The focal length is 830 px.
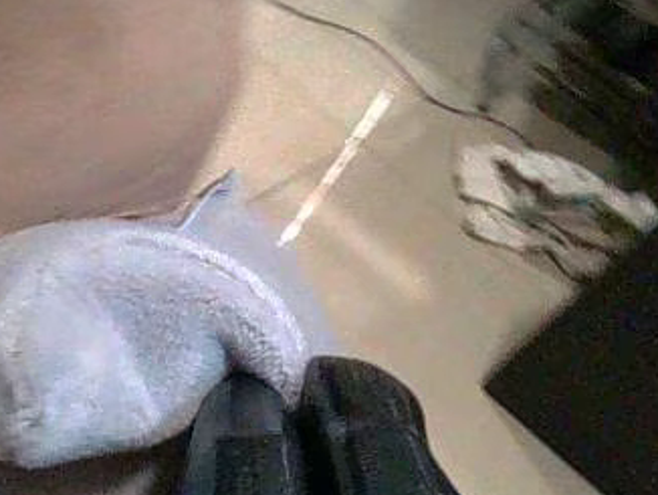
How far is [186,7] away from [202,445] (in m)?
0.257

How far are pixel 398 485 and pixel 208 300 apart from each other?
3.0 centimetres

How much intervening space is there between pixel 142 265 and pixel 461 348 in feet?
2.901

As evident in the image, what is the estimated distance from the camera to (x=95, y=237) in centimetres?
9.0

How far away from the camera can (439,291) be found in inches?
40.02

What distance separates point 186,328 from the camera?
0.287ft

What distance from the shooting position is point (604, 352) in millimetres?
897

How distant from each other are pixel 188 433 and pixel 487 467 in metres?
0.778

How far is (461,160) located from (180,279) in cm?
126.8

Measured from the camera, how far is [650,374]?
886mm

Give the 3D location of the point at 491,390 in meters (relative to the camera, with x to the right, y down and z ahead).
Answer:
(0.176, 0.159, 0.929)

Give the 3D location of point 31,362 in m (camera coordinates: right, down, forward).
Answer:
(-0.029, 0.011, 0.077)

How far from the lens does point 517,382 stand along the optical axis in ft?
3.114

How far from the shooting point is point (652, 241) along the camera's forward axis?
2.769 ft

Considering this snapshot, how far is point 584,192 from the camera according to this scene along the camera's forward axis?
4.418ft

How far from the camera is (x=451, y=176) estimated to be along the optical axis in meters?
1.278

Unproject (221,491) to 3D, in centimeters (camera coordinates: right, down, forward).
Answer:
(-0.9, 2.0, 6.7)

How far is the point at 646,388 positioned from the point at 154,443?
88.7cm
